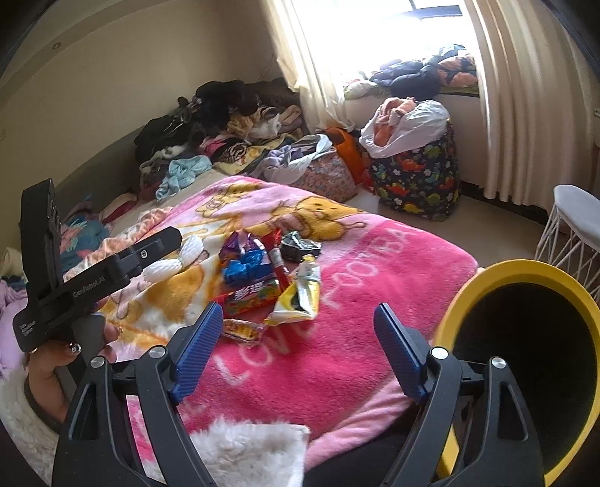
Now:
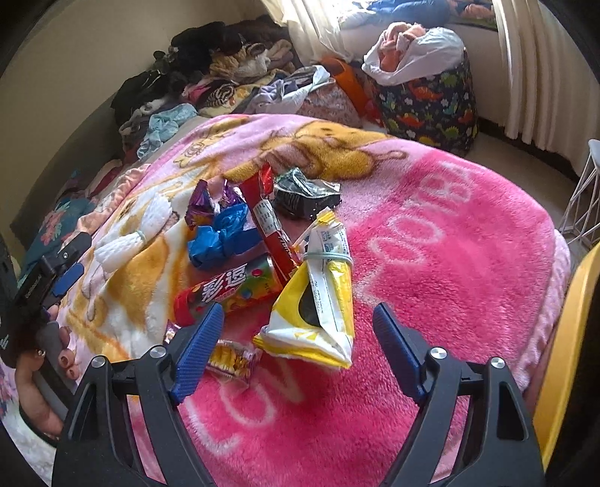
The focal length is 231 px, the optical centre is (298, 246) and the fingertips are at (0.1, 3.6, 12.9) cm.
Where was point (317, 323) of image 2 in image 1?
[299, 308]
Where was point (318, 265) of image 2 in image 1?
[302, 282]
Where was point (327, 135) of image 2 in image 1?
[317, 209]
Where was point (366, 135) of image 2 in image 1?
[343, 210]
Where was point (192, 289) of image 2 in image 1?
[227, 294]
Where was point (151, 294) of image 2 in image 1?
[190, 299]
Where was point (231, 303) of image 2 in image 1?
[252, 301]
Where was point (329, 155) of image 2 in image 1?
[316, 224]
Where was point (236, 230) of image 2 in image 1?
[257, 264]
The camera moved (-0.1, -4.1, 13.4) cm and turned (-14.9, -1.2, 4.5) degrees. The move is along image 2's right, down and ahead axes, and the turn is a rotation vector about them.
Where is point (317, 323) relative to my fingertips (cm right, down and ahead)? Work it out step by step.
Same point in image 1: (299, 308)
Lens distortion: small
With the camera's turn undone = (299, 308) rotated by (14.9, 1.2, -4.5) degrees = (306, 246)
Disparity in y = 246 - 323 = -77 px
Pixels from centre = 246 - 246 = 0 px
Depth = (focal length * move down - pixels from centre * move ahead) / disparity = (231 * (-4.1) - 0 * 13.4) / (-77) = (-947.1 - 0) / (-77) = -947.1 / (-77) = 12.3 cm
Right of the camera: about 1.0 cm
Down from the camera: about 4.3 cm
Offset = (right, down, depth) - fingertips = (1.0, 4.3, 12.3) - (0.1, 3.6, 12.9) = (0.9, 0.7, -0.6) cm
Would the fingertips close on that exact spot? yes
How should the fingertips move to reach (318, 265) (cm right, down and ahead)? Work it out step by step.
Same point in image 1: (302, 282)
Lens distortion: small
With the camera's turn undone = (302, 282) rotated by (14.9, 1.2, -4.5) degrees = (307, 221)
Disparity in y = 221 - 265 = -44 px
Pixels from centre = 221 - 246 = -25 px
Depth = (focal length * move down - pixels from centre * move ahead) / disparity = (231 * (-4.1) - (-25) * 13.4) / (-44) = (-947.1 - (-335)) / (-44) = -612.1 / (-44) = 13.9 cm
Right of the camera = (x - centre x) * depth / focal length = (318 - 298) * 13.9 / 231 = 1.2 cm
Down from the camera = (y - centre y) * depth / focal length = (265 - 246) * 13.9 / 231 = 1.1 cm
Offset = (right, down, depth) - fingertips = (1.2, 1.1, 13.9) - (0.1, 3.6, 12.9) = (1.1, -2.5, 1.0) cm
Would the fingertips close on that exact spot? no
